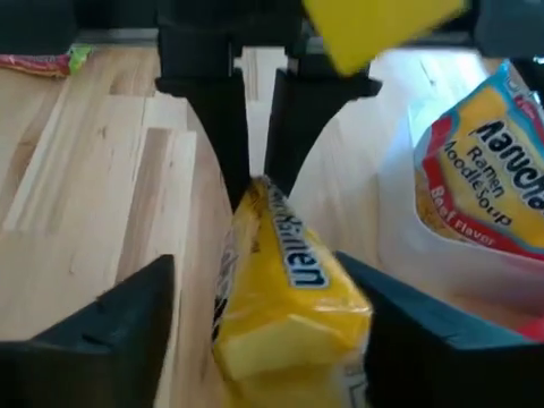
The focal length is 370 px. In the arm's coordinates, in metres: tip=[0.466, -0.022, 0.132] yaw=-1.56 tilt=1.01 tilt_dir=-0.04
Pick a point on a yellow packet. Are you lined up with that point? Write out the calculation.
Yellow packet: at (494, 170)
Going straight down, the gripper lands at: (256, 267)
Offset right in the image ≈ 0.155 m
Offset up in the image ≈ 0.095 m
Image right, in the arm's axes = (cos(yaw), sin(yaw)) = (cos(-1.56), sin(-1.56)) = (0.011, -1.000)
Image up, in the arm's axes = (-sin(yaw), cos(yaw)) = (1.000, 0.011)
Move = offset right × image right + offset up × image up = 0.155 × (0.011, -1.000) + 0.095 × (1.000, 0.011) = (0.097, -0.154) m
Goal = tip + move = (0.466, -0.022) + (0.097, -0.154) = (0.563, -0.176) m
Distance to move = √(0.097² + (-0.154)²) = 0.182 m
Lined up (within 0.02 m)? 0.182 ≥ 0.02, so no
